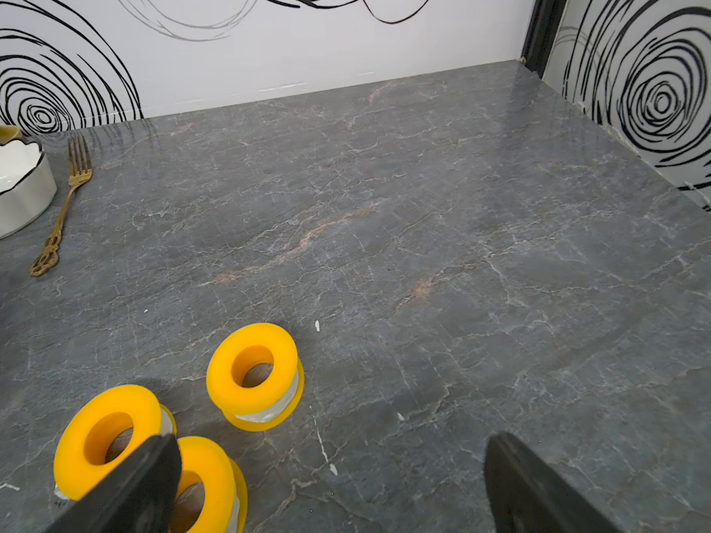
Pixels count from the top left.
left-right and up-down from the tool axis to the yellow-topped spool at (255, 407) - 4 centimetres left / 8 centimetres down
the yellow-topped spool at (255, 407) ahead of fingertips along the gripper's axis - 8 centimetres
